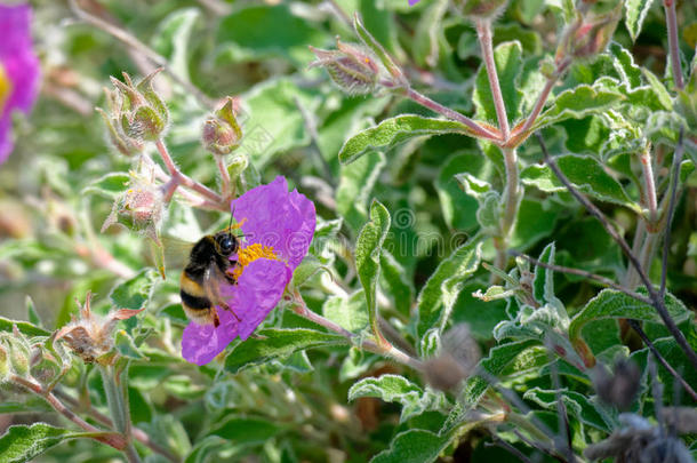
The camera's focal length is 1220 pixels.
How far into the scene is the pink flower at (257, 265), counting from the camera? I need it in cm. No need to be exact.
25 centimetres, roughly.
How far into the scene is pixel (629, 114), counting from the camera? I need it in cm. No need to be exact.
25 centimetres, roughly.
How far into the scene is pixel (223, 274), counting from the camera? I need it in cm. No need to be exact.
25 centimetres, roughly.
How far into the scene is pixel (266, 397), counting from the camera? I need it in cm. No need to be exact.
31 centimetres, roughly.
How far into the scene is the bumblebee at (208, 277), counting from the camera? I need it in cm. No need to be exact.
25 centimetres, roughly.
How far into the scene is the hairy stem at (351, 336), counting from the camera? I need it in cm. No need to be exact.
25 centimetres, roughly.
